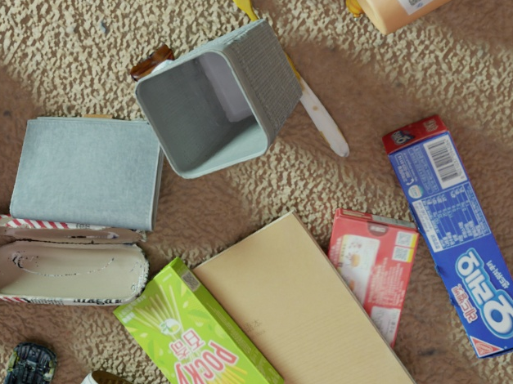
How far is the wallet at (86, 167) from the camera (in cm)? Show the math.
Edges: (16, 174), (161, 174)
Physical size: about 13.2 cm
Apparent size = 161 - 16 = 145 px
Focal length: about 750 px
Depth = focal length * physical size / apparent size = 750 * 13.2 / 145 = 68.3 cm
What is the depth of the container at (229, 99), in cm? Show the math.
Edges: (158, 140), (294, 72)
Physical size: about 12.5 cm
Apparent size = sqrt((294 - 158)^2 + (140 - 72)^2) = 152 px
Depth = focal length * physical size / apparent size = 750 * 12.5 / 152 = 61.7 cm
